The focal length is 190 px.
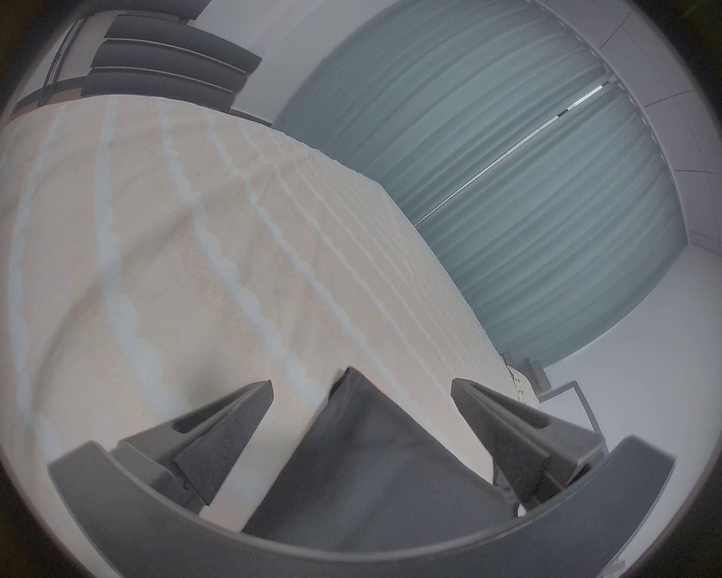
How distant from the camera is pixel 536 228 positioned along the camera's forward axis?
99.5 centimetres

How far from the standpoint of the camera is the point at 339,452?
106 millimetres

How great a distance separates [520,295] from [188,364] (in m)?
1.684

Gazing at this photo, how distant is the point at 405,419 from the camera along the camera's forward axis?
0.162 meters

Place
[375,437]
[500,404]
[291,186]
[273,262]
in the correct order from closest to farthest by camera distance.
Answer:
[500,404], [375,437], [273,262], [291,186]

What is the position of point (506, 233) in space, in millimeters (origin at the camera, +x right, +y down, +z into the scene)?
(974, -373, 1088)

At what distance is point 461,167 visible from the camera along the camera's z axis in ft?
3.493

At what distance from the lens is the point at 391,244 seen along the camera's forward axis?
490 mm

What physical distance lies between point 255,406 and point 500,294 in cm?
157.6

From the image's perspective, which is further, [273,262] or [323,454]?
[273,262]

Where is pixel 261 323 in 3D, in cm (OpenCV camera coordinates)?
(-7.2, 2.5, 13.2)

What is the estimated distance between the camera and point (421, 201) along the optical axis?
1.230m

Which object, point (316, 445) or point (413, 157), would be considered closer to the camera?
point (316, 445)

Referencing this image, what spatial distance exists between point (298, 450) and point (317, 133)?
76.05 inches

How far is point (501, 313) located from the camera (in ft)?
4.205

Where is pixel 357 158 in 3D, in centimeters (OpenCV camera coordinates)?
(-2.1, -97.4, 130.0)

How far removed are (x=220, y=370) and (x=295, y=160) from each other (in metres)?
0.408

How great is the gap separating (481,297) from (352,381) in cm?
144.4

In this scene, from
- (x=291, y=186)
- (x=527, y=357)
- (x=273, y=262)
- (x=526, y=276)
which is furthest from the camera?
(x=527, y=357)

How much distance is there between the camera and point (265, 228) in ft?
0.612

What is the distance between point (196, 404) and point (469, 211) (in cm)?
145.0

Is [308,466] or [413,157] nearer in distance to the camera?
[308,466]

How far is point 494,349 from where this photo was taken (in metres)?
1.029
